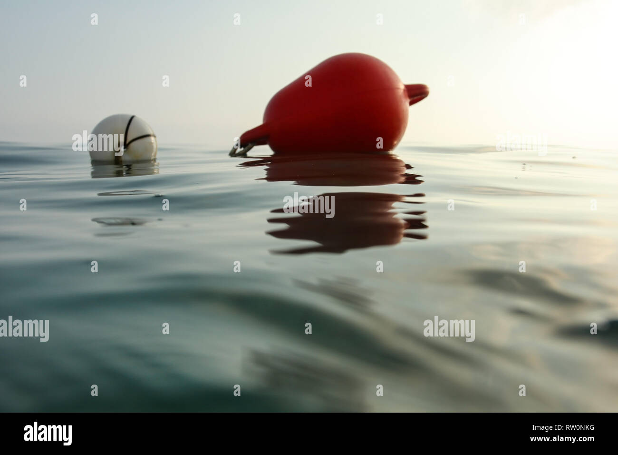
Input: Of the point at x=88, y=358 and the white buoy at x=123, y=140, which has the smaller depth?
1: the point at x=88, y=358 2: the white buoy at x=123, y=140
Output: 1
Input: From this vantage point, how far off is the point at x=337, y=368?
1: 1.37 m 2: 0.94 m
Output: 1
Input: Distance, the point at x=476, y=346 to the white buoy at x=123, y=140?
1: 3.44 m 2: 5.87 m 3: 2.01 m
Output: 3
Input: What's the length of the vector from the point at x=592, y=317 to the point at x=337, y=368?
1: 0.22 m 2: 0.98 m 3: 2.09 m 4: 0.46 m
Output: 4
